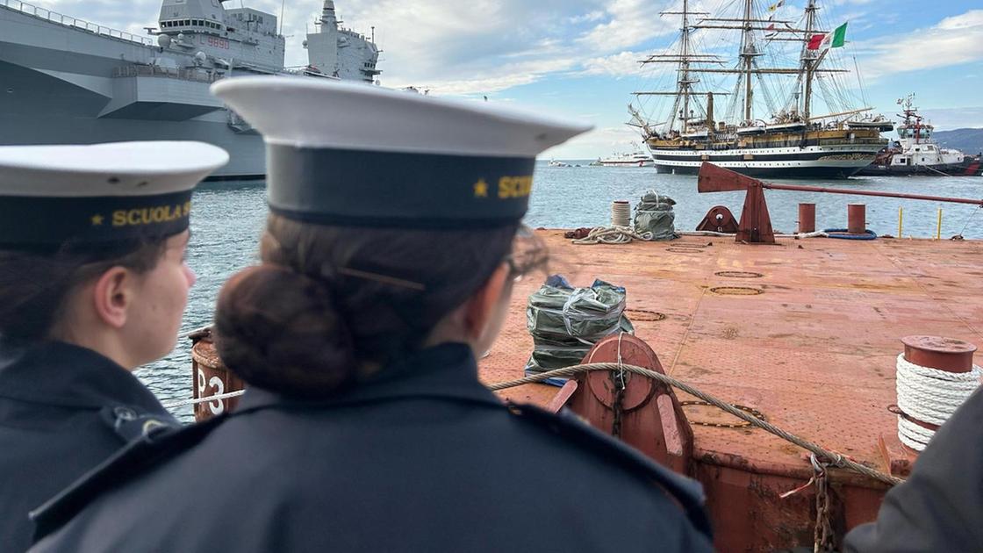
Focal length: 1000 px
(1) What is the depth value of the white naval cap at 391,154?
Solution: roughly 71.5 centimeters
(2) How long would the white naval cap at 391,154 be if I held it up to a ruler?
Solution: roughly 27.0 centimeters
